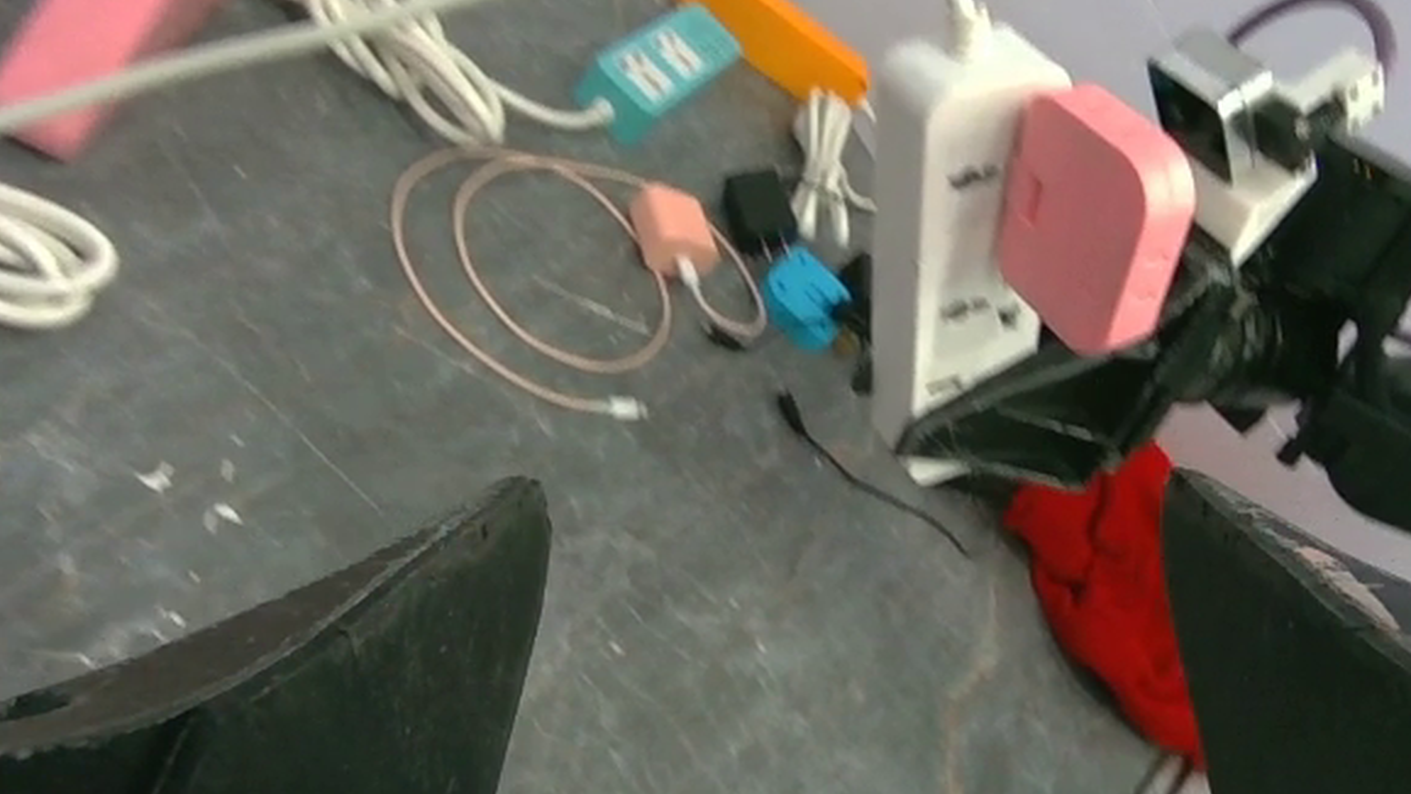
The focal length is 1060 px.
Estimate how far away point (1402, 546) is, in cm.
74.7
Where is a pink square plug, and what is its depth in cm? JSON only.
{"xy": [1099, 216], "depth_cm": 27.9}
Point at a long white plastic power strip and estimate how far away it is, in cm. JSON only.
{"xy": [943, 245], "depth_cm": 31.7}
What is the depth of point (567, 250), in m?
0.564
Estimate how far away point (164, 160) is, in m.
0.431
